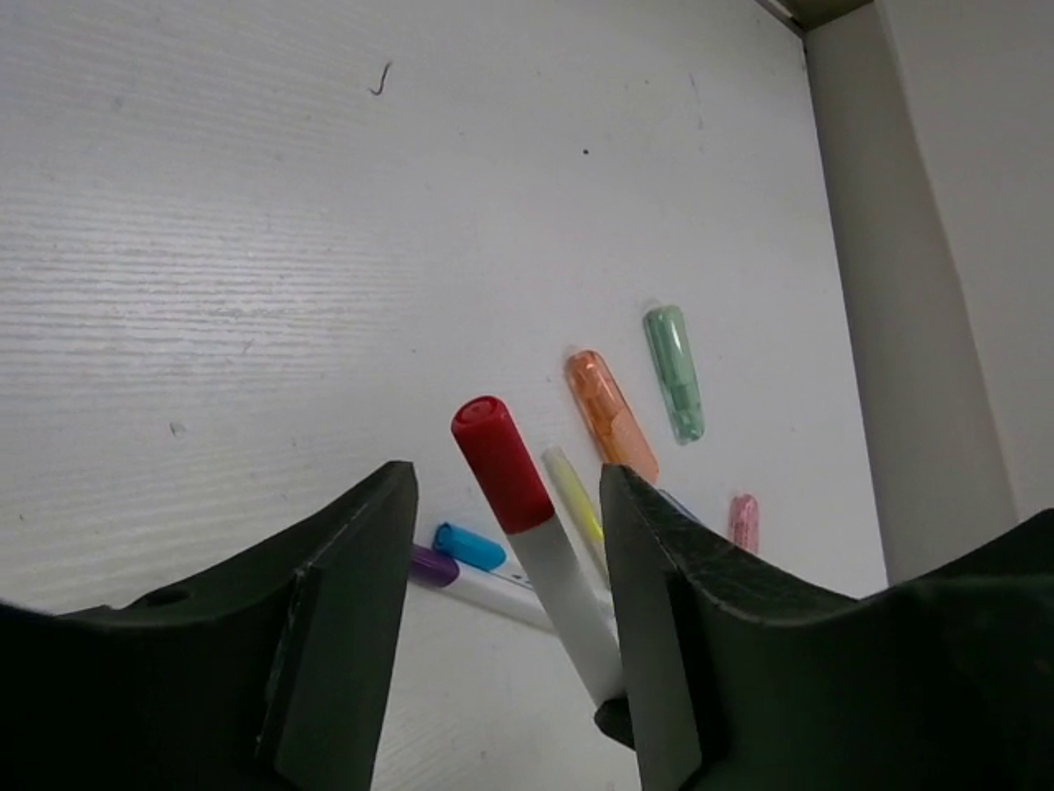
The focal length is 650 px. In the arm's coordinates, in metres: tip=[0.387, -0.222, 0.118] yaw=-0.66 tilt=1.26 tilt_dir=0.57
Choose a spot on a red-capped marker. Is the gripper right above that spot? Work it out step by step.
Red-capped marker: pixel (485, 432)
Where the gripper would land: (506, 474)
Gap right in the picture ~ -0.017 m
Gap up in the picture ~ 0.006 m
Picture right, in the arm's axes = (cos(yaw), sin(yaw)) = (cos(-0.66), sin(-0.66)) = (0.790, -0.613)
Picture up, in the arm's axes = (-sin(yaw), cos(yaw)) = (0.613, 0.790)
Move = gap right * picture right + gap up * picture up = -0.017 * (0.790, -0.613) + 0.006 * (0.613, 0.790) = (-0.010, 0.015) m
New position = tip + move = (0.387, -0.222) + (-0.010, 0.015) = (0.377, -0.207) m
Distance to move = sqrt((-0.010)**2 + 0.015**2) = 0.018 m
Lined up (within 0.02 m)? 0.018 < 0.02, so yes
